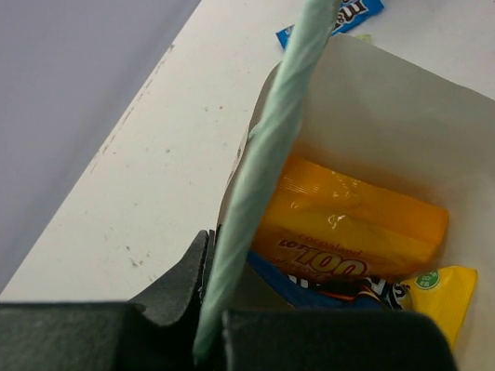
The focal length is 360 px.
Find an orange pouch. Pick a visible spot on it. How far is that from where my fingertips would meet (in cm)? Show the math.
Where the fingertips would meet: pixel (213, 256), depth ≈ 14.8 cm
Orange pouch: pixel (349, 221), depth ≈ 23.9 cm
Forward = object depth − fingertip depth = 23.9 − 14.8 = 9.1 cm
Right of the fingertips ≈ 8.4 cm
Down from the fingertips ≈ -0.8 cm
Total distance = √(forward² + right² + down²) = √(9.1² + 8.4² + (-0.8)²) = 12.4 cm
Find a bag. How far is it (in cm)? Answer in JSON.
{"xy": [395, 128], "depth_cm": 21.3}
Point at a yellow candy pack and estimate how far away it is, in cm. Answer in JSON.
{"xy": [442, 291], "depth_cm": 23.1}
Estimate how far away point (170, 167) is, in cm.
56.4
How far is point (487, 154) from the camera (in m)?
0.208
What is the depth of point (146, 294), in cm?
8.8
